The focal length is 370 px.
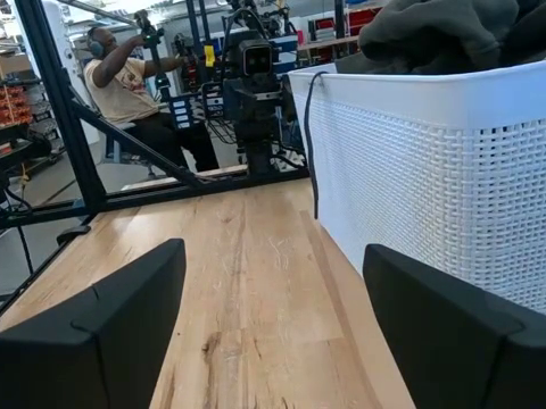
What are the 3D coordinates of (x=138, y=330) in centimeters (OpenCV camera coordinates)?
(-2.8, 2.6, 7.4)

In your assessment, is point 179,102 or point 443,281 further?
point 179,102

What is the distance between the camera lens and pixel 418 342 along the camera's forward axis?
0.084 metres

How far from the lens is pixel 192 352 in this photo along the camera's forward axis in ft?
1.139

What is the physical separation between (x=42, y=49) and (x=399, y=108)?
27.85 inches

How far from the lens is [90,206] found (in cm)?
77.7

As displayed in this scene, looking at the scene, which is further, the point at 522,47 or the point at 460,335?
the point at 522,47

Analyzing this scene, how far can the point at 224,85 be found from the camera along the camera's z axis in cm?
57.2

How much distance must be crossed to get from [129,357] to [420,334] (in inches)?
2.44

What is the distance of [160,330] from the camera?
9.0 cm

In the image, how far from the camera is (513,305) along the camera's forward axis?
7.4cm

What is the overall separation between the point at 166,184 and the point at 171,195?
0.057 meters

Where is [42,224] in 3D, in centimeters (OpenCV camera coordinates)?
(-52.0, 4.5, 78.4)

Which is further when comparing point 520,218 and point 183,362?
point 183,362

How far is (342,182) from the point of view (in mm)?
385

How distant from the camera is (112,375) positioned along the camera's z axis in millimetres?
63

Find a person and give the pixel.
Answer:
(131, 84)

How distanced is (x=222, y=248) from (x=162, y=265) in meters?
0.456
